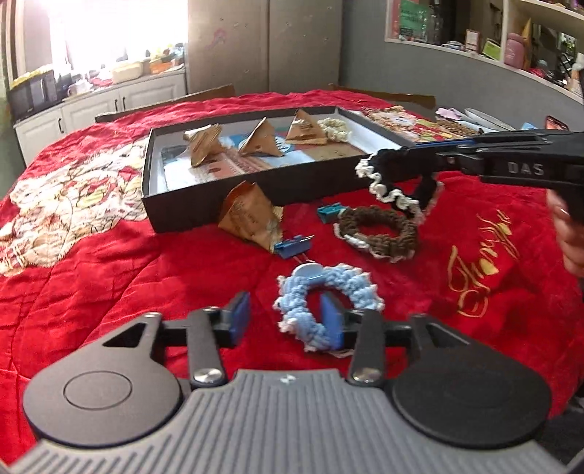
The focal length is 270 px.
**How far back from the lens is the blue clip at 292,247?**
I'd say 20.9 cm.

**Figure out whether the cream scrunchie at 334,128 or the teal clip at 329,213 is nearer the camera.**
The teal clip.

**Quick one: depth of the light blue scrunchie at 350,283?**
Roughly 15.8 cm from the viewpoint.

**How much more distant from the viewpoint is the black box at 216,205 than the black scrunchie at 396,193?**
Around 7.0 cm, I think.

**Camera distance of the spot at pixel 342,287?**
Looks like 16.1 cm.

